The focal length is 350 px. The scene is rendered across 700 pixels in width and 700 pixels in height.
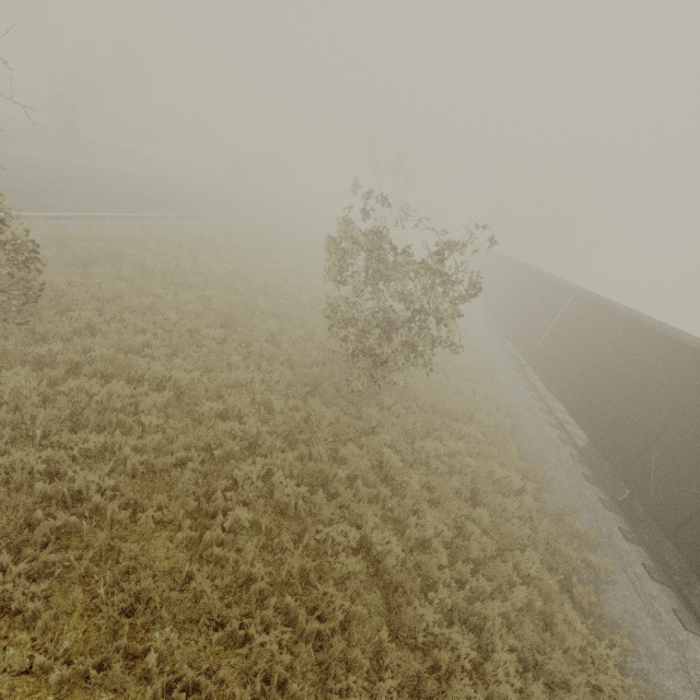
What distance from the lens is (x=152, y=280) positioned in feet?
37.5

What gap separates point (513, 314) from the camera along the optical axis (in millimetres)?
20359

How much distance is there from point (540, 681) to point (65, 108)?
34689mm

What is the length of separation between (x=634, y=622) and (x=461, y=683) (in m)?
4.73

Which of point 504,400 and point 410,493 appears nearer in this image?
point 410,493

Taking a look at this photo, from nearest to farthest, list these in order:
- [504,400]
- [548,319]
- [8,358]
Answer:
1. [8,358]
2. [504,400]
3. [548,319]

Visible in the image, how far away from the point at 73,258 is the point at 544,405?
1834 centimetres

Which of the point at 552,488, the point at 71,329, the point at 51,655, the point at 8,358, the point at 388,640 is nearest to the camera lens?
the point at 51,655

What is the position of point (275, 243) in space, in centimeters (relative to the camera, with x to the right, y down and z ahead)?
(-483, -687, 2255)

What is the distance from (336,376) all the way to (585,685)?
27.1 feet

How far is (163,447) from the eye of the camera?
6.50 m

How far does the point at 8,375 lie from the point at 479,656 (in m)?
9.25

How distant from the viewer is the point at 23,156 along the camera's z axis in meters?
17.5

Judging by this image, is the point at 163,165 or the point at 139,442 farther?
the point at 163,165

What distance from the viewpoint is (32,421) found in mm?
5648

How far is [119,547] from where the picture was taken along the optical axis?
4.82m

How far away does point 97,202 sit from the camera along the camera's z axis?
15891 mm

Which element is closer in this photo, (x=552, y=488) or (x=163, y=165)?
(x=552, y=488)

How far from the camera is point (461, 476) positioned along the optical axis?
9172 mm

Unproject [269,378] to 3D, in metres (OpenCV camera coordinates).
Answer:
(-2.23, 0.80, 9.69)
